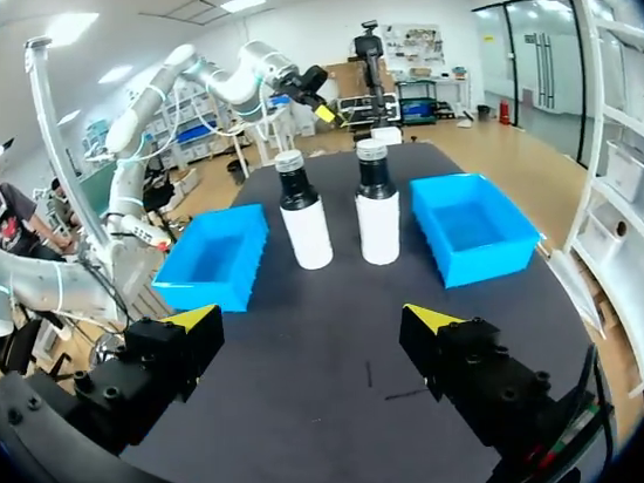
Prompt: Tell me how far it is between the cap at [371, 150] and the bottle at [301, 205]. (Unit: cm) Just the number.
Response: 12.4

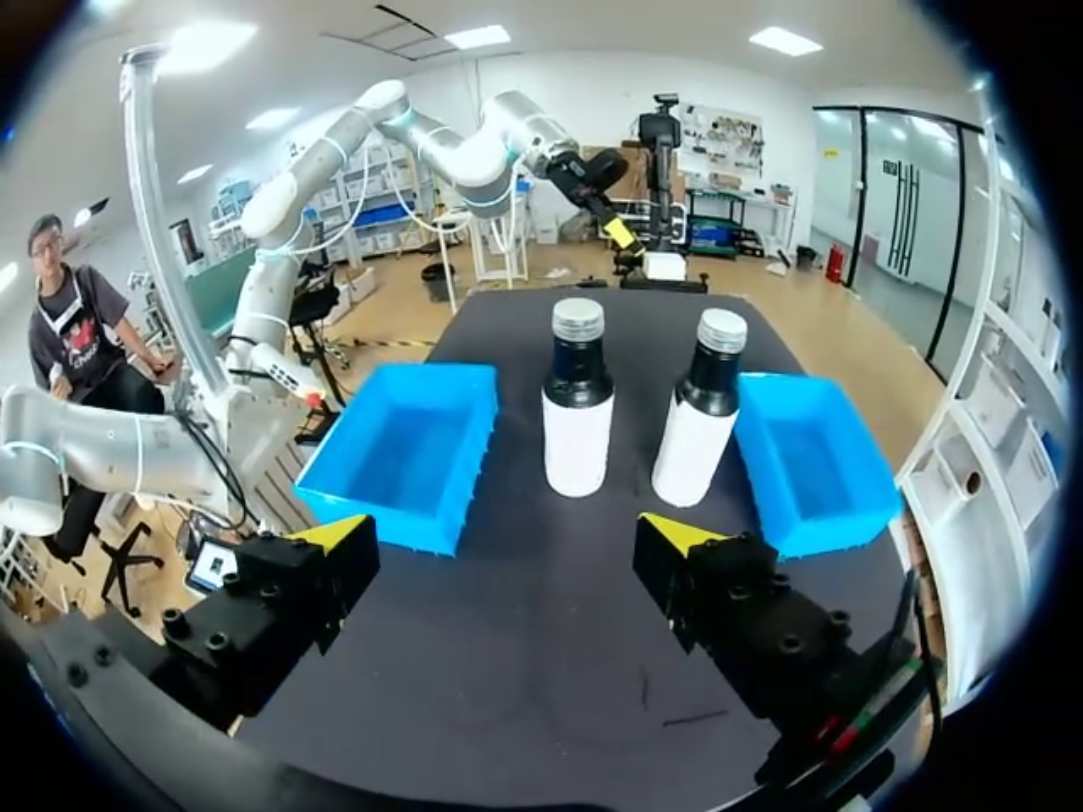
Prompt: Tell me how far it is between the cap at [577, 317] and the bottle at [701, 418]. (Unit: cm) Just the number.
Response: 13.2

